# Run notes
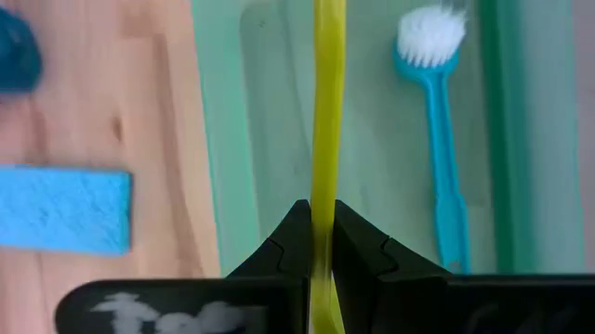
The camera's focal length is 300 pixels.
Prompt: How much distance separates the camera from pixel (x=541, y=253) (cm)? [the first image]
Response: The depth is 19.5 cm.

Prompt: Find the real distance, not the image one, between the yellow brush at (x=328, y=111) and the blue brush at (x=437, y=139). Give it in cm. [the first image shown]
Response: approx 12.9 cm

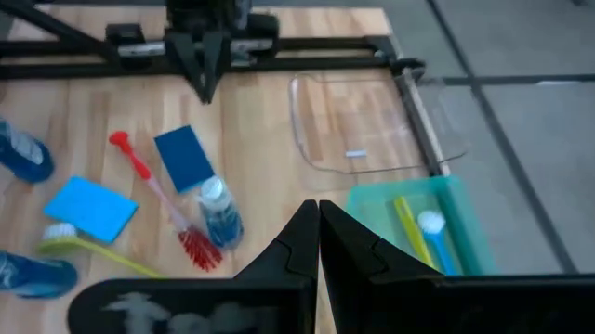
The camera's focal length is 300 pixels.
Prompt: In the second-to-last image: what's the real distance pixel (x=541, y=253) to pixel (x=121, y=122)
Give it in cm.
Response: The distance is about 31.0 cm.

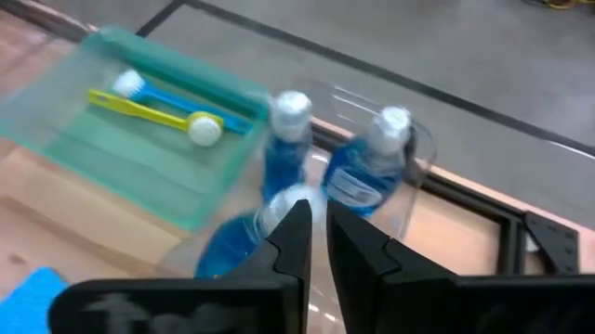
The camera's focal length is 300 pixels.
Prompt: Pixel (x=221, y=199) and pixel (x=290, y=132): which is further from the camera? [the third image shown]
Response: That would be pixel (x=221, y=199).

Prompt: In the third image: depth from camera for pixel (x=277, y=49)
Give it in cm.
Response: I'd say 170.2 cm.

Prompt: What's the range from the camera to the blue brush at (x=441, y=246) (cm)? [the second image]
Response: Its depth is about 45.4 cm.

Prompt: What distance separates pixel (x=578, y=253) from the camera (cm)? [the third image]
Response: Looks like 34.3 cm.

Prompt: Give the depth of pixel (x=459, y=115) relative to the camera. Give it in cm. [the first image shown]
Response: About 20.5 cm from the camera.

